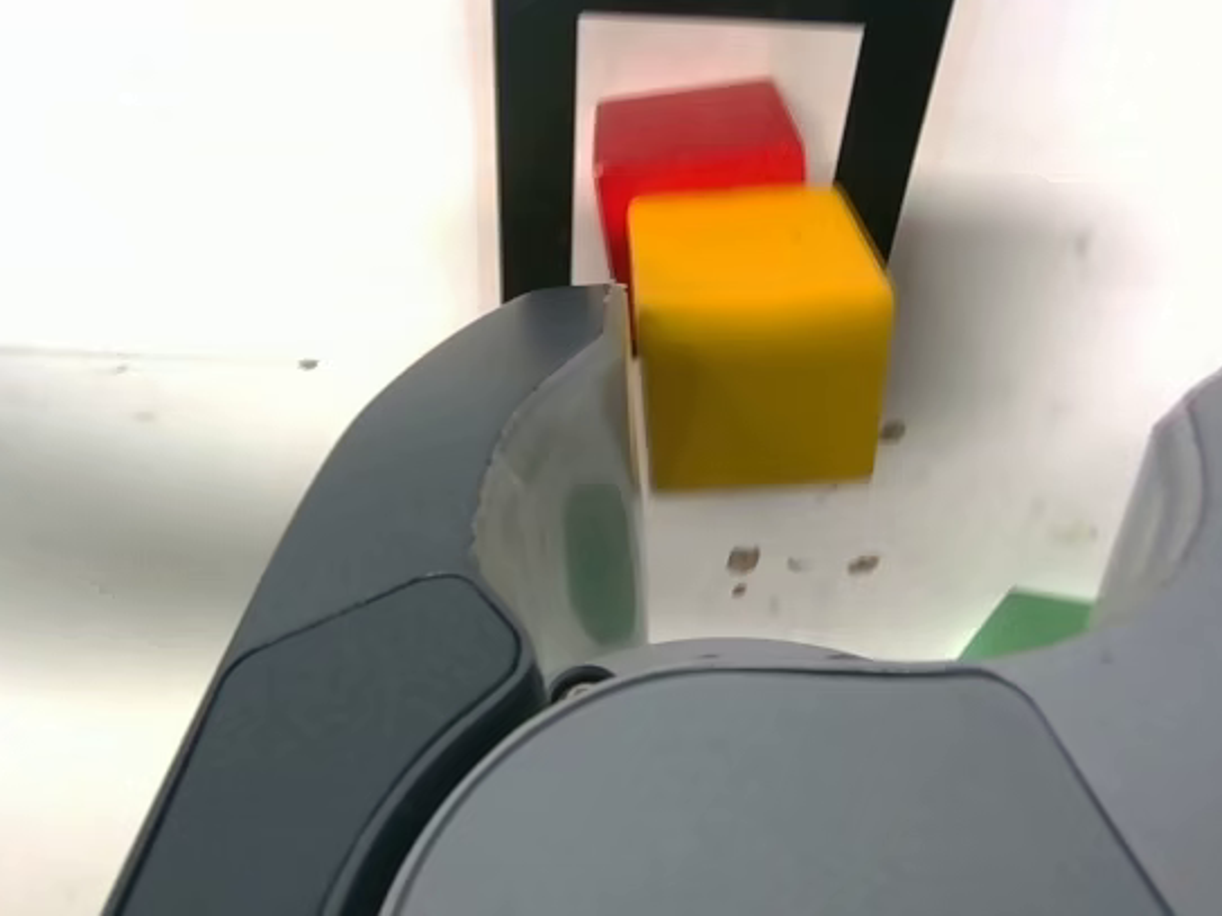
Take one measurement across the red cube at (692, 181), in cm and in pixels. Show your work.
Actual size ~ 4.0 cm
Edges: (597, 194), (804, 168)
Size in the image = sqrt((804 - 597)**2 + (194 - 168)**2) = 209 px
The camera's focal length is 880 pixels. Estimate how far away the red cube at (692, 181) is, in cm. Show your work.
Depth = focal length * actual size / size in the image = 880 * 4.0 / 209 = 16.8 cm
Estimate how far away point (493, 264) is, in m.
0.221
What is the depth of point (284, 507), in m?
0.267
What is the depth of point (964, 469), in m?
0.263
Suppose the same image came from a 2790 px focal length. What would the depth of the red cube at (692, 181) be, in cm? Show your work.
Depth = focal length * actual size / size in the image = 2790 * 4.0 / 209 = 53.4 cm
